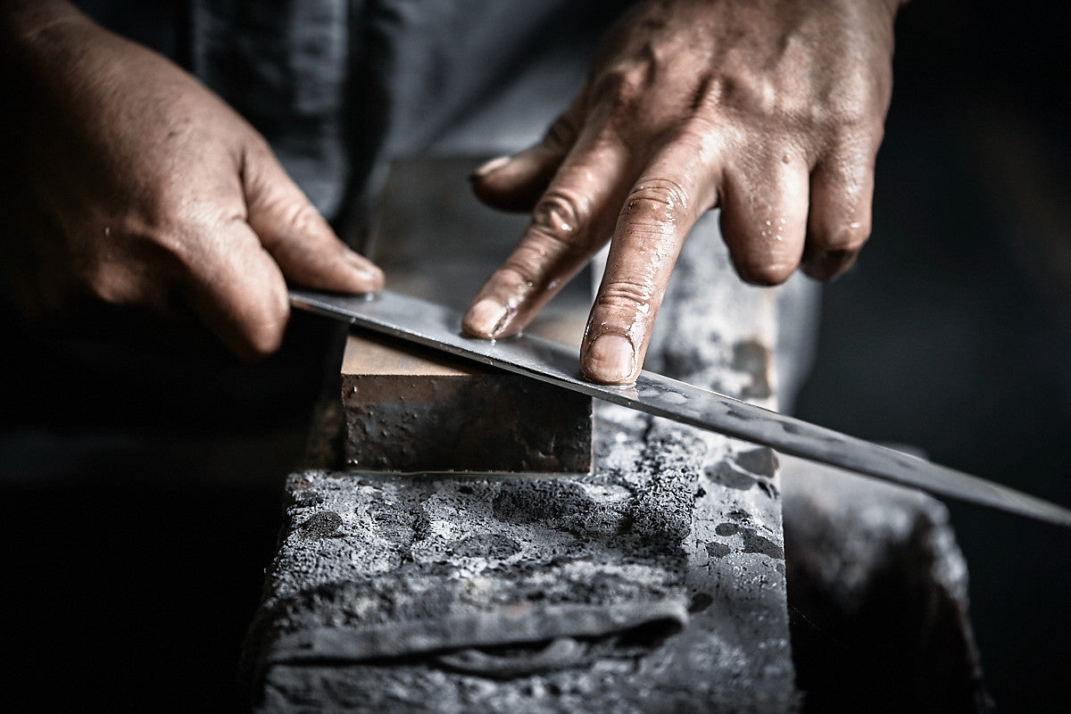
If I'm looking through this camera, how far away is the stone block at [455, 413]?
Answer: I'd estimate 28.5 cm.
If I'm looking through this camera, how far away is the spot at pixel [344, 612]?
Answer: I'd estimate 23.7 cm.
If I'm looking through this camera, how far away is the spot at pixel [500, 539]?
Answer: I'd estimate 26.2 cm.
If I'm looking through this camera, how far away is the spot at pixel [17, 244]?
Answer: I'd estimate 35.9 cm.
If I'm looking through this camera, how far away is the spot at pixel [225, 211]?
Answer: I'd estimate 33.3 cm.
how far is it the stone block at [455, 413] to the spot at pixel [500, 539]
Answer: Approximately 4.3 cm.
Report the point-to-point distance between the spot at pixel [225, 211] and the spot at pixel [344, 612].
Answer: Close to 16.2 cm.
